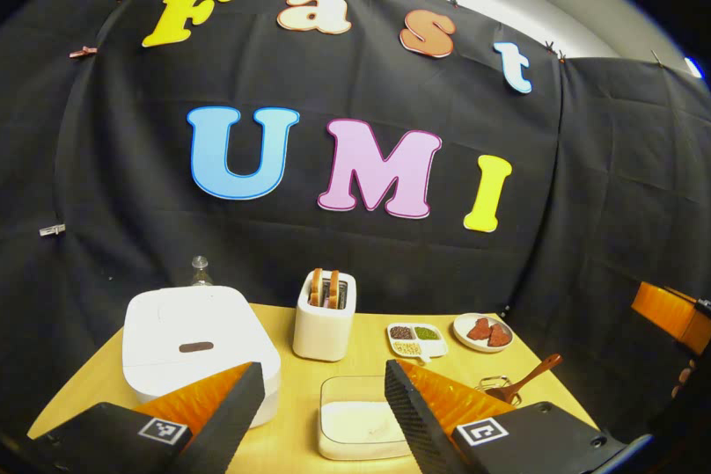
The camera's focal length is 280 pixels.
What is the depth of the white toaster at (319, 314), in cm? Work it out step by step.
Real size: about 11.7 cm
Edges: (296, 312), (352, 318)
Size in the image = sqrt((352 - 296)^2 + (318 - 312)^2) = 56 px
Depth = focal length * real size / size in the image = 280 * 11.7 / 56 = 58.5 cm
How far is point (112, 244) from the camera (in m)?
0.779
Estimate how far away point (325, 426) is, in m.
0.384
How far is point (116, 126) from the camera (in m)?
0.662
